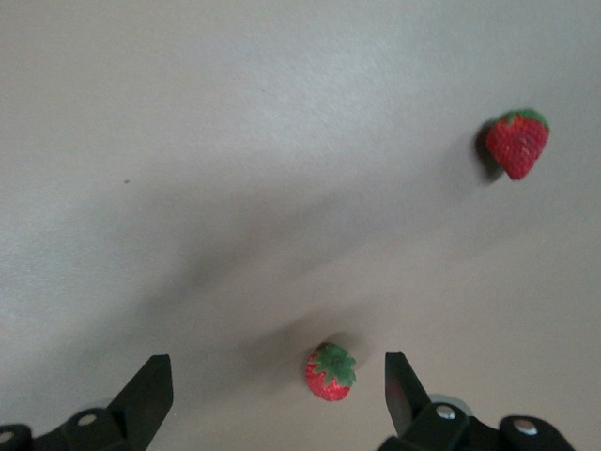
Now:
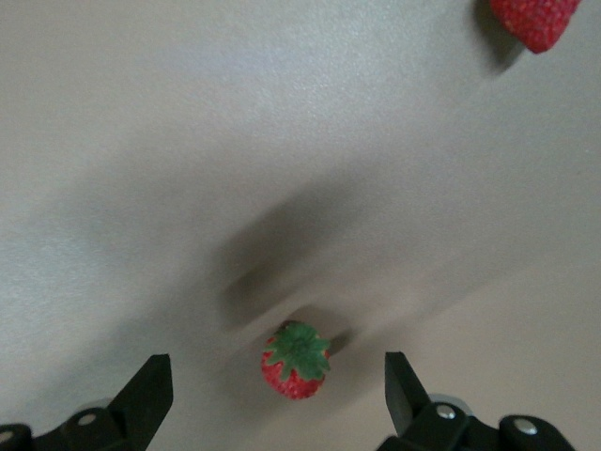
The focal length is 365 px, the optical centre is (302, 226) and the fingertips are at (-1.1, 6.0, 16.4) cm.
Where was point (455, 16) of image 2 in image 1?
[462, 145]
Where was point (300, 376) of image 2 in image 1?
[337, 383]
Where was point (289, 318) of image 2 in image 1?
[326, 340]
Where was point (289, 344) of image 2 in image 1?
[330, 359]
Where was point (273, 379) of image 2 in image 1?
[317, 384]
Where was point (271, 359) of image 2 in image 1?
[317, 369]
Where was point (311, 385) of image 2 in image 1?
[344, 391]
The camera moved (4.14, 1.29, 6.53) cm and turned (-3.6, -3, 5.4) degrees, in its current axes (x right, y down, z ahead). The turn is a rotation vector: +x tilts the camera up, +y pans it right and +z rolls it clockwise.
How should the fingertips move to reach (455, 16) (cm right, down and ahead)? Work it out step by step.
Match in image 1: (462, 145)
Lens distortion: small
With the camera's turn undone = (462, 145) rotated by (3.6, 3, -5.4) degrees = (479, 102)
Disparity in y = 102 − 16 = 86 px
Pixels from centre = 102 − 226 = -124 px
Depth = (focal length × move down − pixels from centre × move ahead) ÷ disparity = (365 × 1.29 − (-124) × 6.53) ÷ 86 = (470.85 − (-809.72)) ÷ 86 = 1280.57 ÷ 86 = 14.9 cm
Right of the camera = (x − centre x) × depth ÷ focal length = (455 − 302) × 14.9 ÷ 365 = 6.2 cm
Down from the camera = (y − centre y) × depth ÷ focal length = (16 − 226) × 14.9 ÷ 365 = -8.6 cm
Offset = (right, down, depth) − fingertips = (6.2, -8.6, 14.9) − (-1.1, 6.0, 16.4) = (7.3, -14.6, -1.5) cm
Would the fingertips close on that exact spot? no
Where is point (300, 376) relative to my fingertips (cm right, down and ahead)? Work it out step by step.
Match in image 1: (337, 383)
Lens distortion: small
With the camera's turn undone = (337, 383) rotated by (3.6, 3, -5.4) degrees = (369, 353)
Disparity in x = 369 − 300 = 69 px
Pixels from centre = 369 − 302 = 67 px
Depth = (focal length × move right − pixels from centre × move ahead) ÷ disparity = (365 × 4.14 − 67 × 6.53) ÷ 69 = (1511.1 − 437.51) ÷ 69 = 1073.59 ÷ 69 = 15.6 cm
Right of the camera = (x − centre x) × depth ÷ focal length = (300 − 302) × 15.6 ÷ 365 = -0.1 cm
Down from the camera = (y − centre y) × depth ÷ focal length = (376 − 226) × 15.6 ÷ 365 = 6.4 cm
Offset = (right, down, depth) − fingertips = (-0.1, 6.4, 15.6) − (-1.1, 6.0, 16.4) = (1.0, 0.4, -0.8) cm
Would the fingertips close on that exact spot? yes
